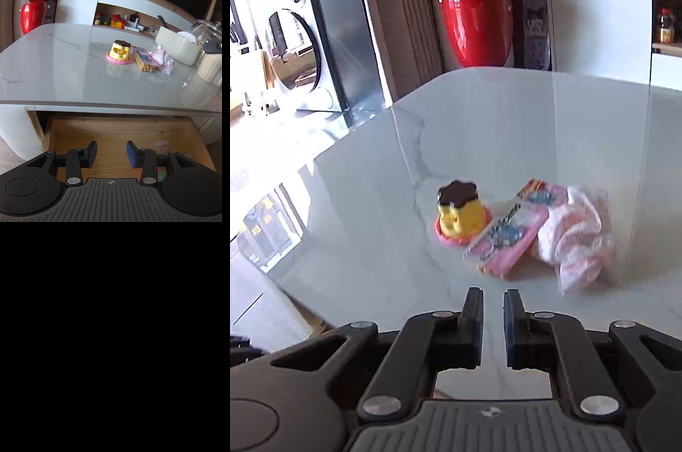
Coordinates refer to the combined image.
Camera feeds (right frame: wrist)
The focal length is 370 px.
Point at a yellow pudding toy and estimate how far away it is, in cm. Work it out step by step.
Pixel: (459, 213)
Edges: (462, 242), (464, 181)
Size in pixels = √((464 - 462)² + (242 - 181)²) = 61 px
True size ≈ 5.2 cm
Distance from the camera = focal length × true size / size in pixels = 370 × 5.2 / 61 = 31.5 cm
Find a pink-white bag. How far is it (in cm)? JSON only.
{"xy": [578, 242], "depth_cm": 25.6}
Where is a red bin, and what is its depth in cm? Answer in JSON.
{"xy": [479, 19], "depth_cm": 111.2}
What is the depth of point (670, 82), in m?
1.235
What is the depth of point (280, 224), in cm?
36.2
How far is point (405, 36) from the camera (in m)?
1.311
